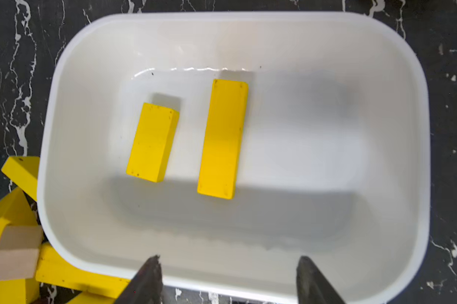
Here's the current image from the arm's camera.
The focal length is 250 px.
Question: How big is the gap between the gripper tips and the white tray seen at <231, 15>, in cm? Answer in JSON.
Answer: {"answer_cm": 13.8}

